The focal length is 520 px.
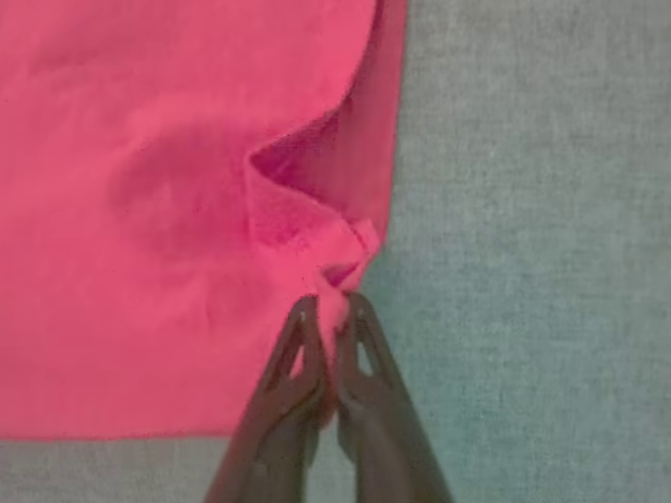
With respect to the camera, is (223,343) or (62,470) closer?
(223,343)

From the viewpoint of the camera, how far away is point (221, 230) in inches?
5.52

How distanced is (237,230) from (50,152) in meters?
0.058

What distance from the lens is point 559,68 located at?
0.135 m

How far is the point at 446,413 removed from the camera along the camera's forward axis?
0.146 meters

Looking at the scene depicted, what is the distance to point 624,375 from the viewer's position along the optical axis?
0.455 feet

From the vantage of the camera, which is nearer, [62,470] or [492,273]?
[492,273]

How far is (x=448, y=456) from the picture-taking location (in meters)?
0.147

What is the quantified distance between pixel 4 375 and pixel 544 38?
0.187 meters

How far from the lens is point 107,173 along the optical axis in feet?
0.449

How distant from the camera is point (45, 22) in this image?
143 millimetres

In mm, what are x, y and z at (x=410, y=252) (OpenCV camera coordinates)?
(20, 0, 142)

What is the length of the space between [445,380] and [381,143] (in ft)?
0.221

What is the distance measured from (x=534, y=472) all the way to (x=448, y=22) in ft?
0.412

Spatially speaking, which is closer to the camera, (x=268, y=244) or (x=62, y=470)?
(x=268, y=244)

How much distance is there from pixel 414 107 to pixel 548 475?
0.357 feet

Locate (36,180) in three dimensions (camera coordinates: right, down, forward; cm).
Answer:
(-8.5, -2.0, 14.5)

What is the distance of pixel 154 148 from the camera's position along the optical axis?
0.136 meters

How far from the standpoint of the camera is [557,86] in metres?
0.135

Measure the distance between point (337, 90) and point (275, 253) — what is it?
0.045 metres

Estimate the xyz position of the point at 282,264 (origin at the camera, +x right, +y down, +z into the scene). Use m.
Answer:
(-0.014, 0.003, 0.131)
